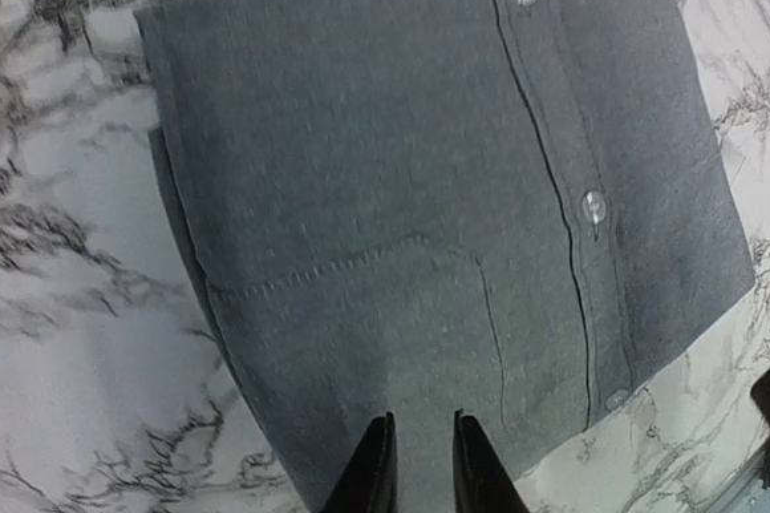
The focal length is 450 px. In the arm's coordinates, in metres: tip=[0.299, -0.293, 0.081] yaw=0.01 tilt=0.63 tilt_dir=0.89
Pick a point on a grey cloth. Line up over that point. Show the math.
Grey cloth: pixel (384, 144)
Where the gripper would land: (369, 381)
Error right in the picture ~ 0.007 m
Error up in the picture ~ 0.074 m
Picture right, in the arm's axes = (cos(yaw), sin(yaw)) = (cos(0.01), sin(0.01)) = (1.000, 0.010)
Picture up, in the arm's axes = (-sin(yaw), cos(yaw)) = (-0.010, 1.000)
Move = error right * picture right + error up * picture up = 0.007 * (1.000, 0.010) + 0.074 * (-0.010, 1.000) = (0.006, 0.074) m
Target = tip + move = (0.299, -0.293) + (0.006, 0.074) = (0.305, -0.219) m
Distance to move = sqrt(0.006**2 + 0.074**2) = 0.074 m
Already lined up (within 0.02 m)? 0.074 >= 0.02, so no
